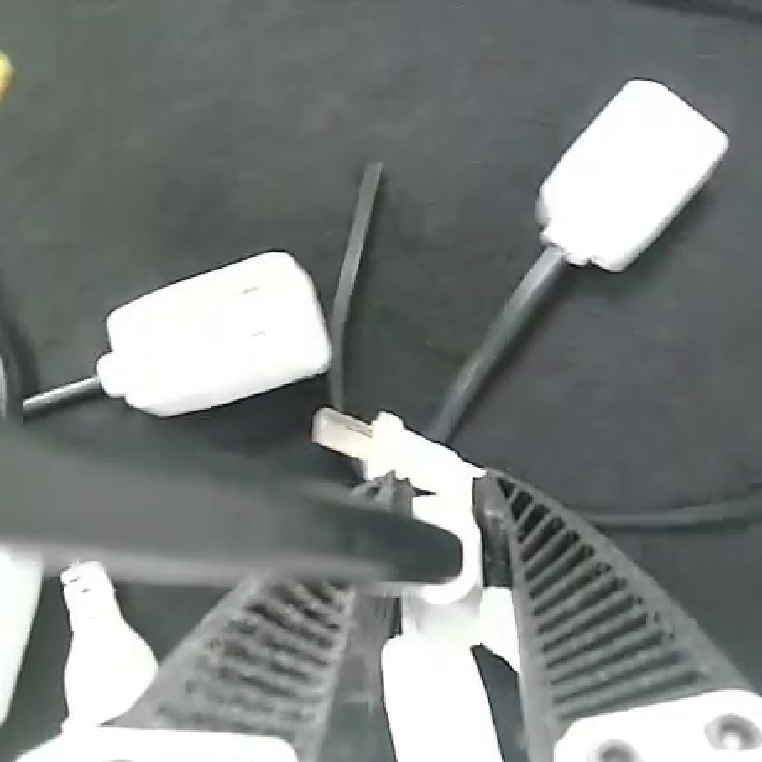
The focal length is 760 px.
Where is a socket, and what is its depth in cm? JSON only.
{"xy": [217, 333], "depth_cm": 19.3}
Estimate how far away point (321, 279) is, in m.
0.22
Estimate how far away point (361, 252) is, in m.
0.23
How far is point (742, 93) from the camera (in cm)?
25.0
